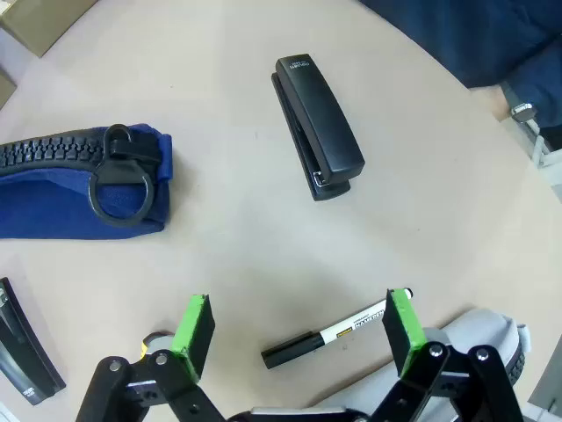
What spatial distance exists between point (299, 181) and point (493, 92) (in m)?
0.28

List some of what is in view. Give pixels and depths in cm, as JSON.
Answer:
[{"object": "marker", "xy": [338, 332], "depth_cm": 24.3}, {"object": "navy pouch", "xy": [79, 180], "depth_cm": 15.8}]

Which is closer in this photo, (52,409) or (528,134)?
(52,409)

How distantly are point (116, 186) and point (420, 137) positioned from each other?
0.27 meters

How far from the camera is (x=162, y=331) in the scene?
0.758 ft

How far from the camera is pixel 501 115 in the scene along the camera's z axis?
30.5 cm

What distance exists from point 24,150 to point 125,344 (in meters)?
0.17

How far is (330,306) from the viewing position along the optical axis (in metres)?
0.25

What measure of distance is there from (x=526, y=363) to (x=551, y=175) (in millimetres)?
243

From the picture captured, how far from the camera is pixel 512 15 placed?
0.22 m

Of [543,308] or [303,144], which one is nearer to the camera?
[303,144]

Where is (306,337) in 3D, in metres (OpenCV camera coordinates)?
(0.021, 0.097, 0.240)

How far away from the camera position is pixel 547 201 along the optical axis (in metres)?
0.30

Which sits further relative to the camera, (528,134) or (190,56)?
(528,134)

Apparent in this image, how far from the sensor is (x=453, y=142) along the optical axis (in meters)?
0.29

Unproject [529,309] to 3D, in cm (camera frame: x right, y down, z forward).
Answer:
(29.0, 10.8, 27.7)

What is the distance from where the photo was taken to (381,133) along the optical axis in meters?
0.28

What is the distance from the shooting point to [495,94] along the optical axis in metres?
0.31
